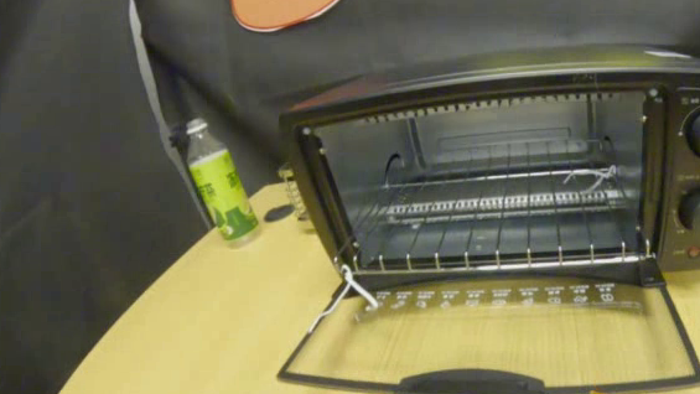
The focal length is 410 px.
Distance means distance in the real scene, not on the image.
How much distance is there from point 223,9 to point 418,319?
2.565 ft

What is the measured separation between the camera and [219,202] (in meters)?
0.548

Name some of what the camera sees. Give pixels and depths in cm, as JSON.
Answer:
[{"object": "toaster oven", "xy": [527, 167], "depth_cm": 42.2}]

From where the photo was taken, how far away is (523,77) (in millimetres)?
221

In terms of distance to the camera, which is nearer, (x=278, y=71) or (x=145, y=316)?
(x=145, y=316)

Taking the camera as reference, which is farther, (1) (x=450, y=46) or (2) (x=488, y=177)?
(1) (x=450, y=46)

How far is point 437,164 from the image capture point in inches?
19.70

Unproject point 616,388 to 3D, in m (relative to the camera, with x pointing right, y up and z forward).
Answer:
(0.127, -0.109, 0.147)

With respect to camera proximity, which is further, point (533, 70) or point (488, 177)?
point (488, 177)

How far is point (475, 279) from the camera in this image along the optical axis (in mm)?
336

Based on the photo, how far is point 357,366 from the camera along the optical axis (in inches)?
11.37

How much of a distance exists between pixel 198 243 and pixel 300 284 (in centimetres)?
31.5

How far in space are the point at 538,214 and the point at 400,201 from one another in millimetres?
143

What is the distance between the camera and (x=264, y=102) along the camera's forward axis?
2.534 feet

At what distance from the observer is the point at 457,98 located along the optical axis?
0.242 m

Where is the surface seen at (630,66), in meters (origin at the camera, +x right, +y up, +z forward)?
(0.158, 0.101, 0.193)

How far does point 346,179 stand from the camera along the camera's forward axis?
34.4 centimetres

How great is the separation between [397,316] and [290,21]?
2.077 ft
